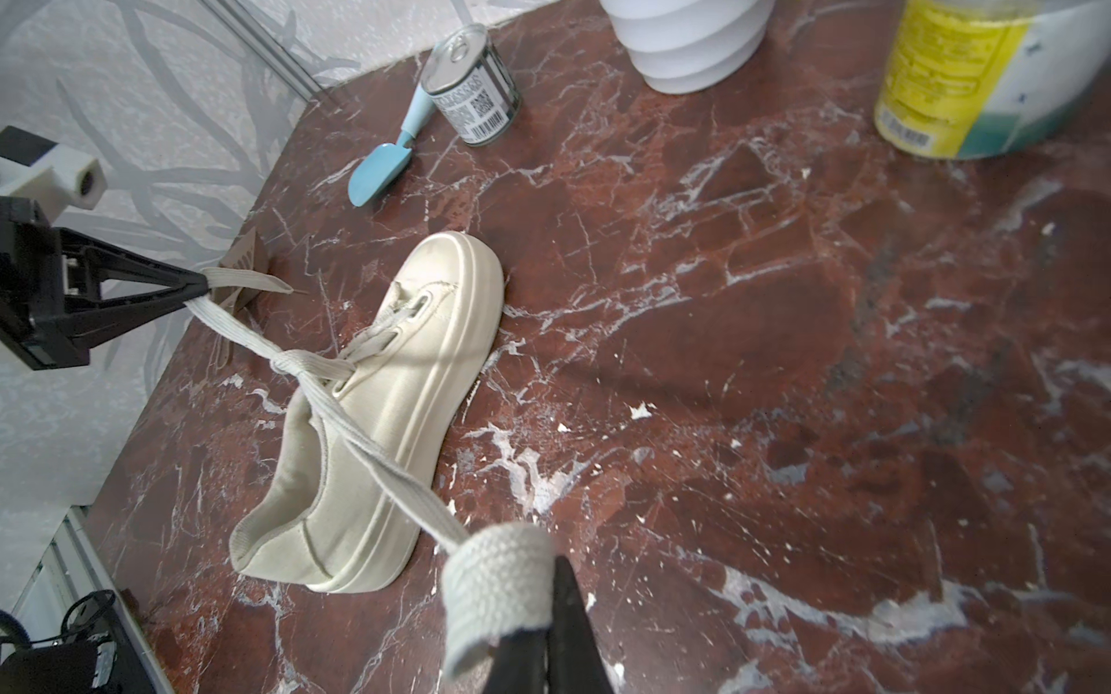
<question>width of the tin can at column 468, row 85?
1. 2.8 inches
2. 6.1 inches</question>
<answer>1. 2.8 inches</answer>
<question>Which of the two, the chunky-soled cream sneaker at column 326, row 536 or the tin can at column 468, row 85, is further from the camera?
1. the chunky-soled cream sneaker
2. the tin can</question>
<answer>2. the tin can</answer>
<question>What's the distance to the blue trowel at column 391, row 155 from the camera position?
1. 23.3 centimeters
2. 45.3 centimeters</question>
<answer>2. 45.3 centimeters</answer>
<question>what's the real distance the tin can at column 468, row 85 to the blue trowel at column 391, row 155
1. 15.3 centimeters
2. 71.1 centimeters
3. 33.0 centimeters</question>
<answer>1. 15.3 centimeters</answer>
